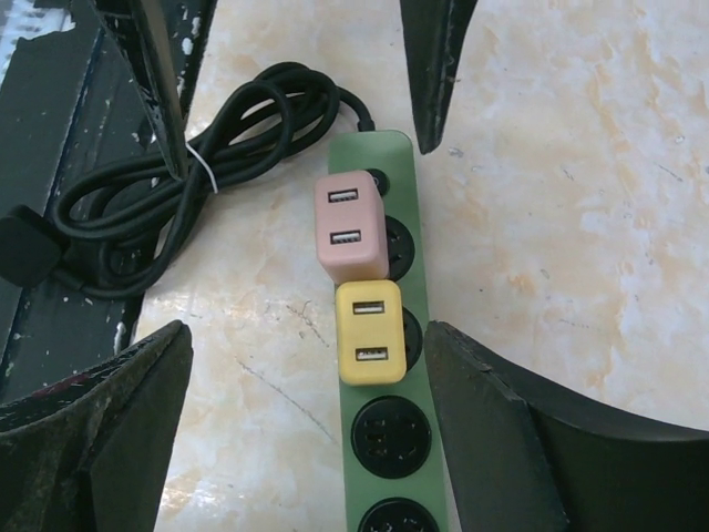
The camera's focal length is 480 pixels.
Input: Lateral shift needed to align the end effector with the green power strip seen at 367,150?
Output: 2.7 centimeters right, approximately.
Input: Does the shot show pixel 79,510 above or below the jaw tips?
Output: Pixel 79,510 appears below the jaw tips in the shot.
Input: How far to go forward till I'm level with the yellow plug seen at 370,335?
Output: The yellow plug seen at 370,335 is 2.0 centimeters ahead.
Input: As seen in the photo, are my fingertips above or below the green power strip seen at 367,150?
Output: The fingertips appear below the green power strip seen at 367,150 in the photo.
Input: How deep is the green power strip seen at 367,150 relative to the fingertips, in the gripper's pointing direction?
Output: Approximately 13.2 centimeters.
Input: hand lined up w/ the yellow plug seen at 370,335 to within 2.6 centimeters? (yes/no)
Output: no
